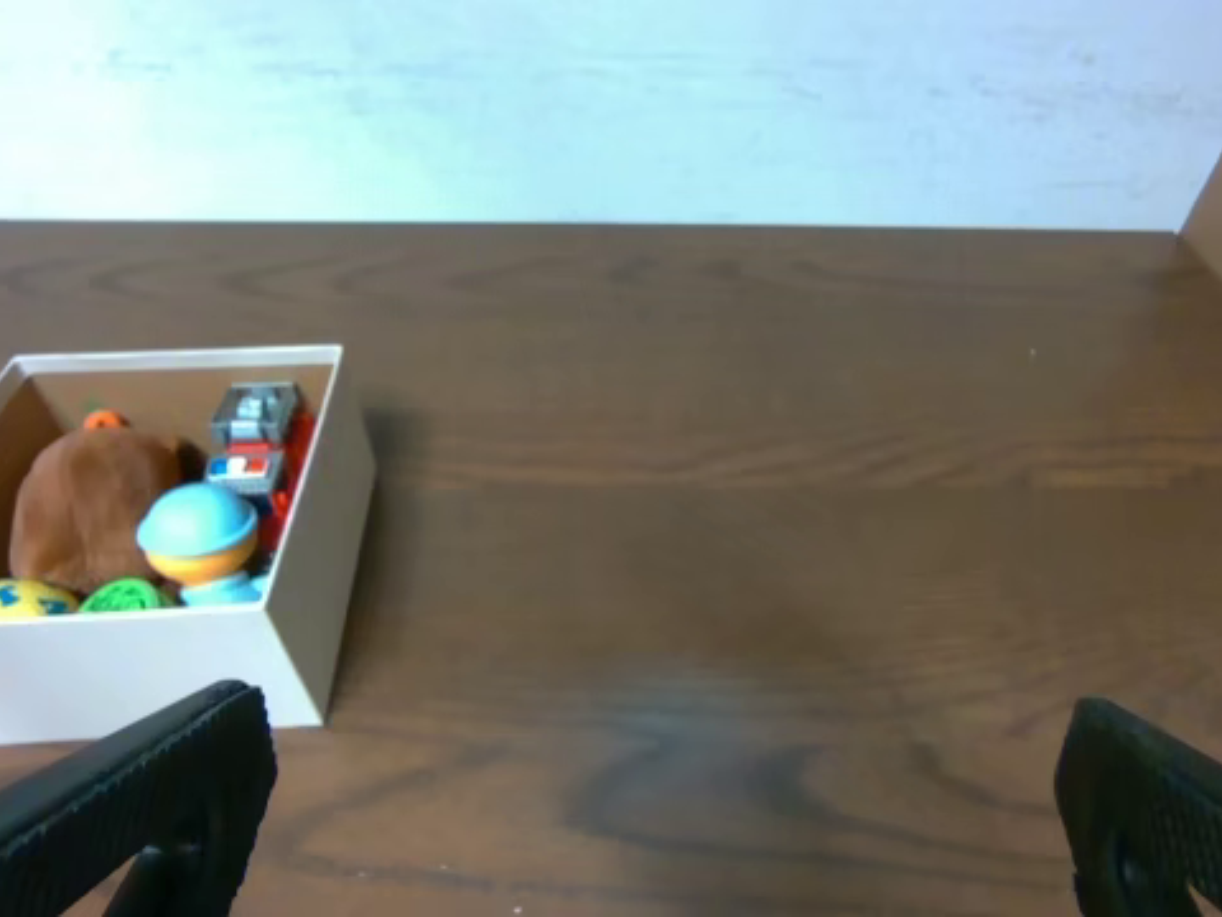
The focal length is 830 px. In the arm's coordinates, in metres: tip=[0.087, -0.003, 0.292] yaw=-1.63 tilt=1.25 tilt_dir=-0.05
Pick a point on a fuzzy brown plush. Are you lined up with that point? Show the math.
Fuzzy brown plush: pixel (103, 472)
Where the gripper would land, going straight down: below the image
Offset right in the image ≈ -0.289 m
Offset up in the image ≈ 0.257 m
Image right, in the arm's axes = (cos(yaw), sin(yaw)) = (cos(-1.63), sin(-1.63)) = (-0.059, -0.998)
Image up, in the arm's axes = (-sin(yaw), cos(yaw)) = (0.998, -0.059)
Move = offset right * image right + offset up * image up = -0.289 * (-0.059, -0.998) + 0.257 * (0.998, -0.059) = (0.274, 0.273) m
Goal = tip + move = (0.087, -0.003) + (0.274, 0.273) = (0.361, 0.270) m
Length of the move = sqrt(0.274^2 + 0.273^2) = 0.387 m
Lined up (within 0.02 m)? 0.387 >= 0.02, so no
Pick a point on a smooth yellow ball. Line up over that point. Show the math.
Smooth yellow ball: pixel (6, 599)
Where the gripper would land, going straight down: below the image
Offset right in the image ≈ -0.307 m
Offset up in the image ≈ 0.187 m
Image right, in the arm's axes = (cos(yaw), sin(yaw)) = (cos(-1.63), sin(-1.63)) = (-0.059, -0.998)
Image up, in the arm's axes = (-sin(yaw), cos(yaw)) = (0.998, -0.059)
Move = offset right * image right + offset up * image up = -0.307 * (-0.059, -0.998) + 0.187 * (0.998, -0.059) = (0.205, 0.295) m
Goal = tip + move = (0.087, -0.003) + (0.205, 0.295) = (0.292, 0.292) m
Length of the move = sqrt(0.205^2 + 0.295^2) = 0.359 m
Lined up before the move (within 0.02 m)? 0.359 >= 0.02, so no
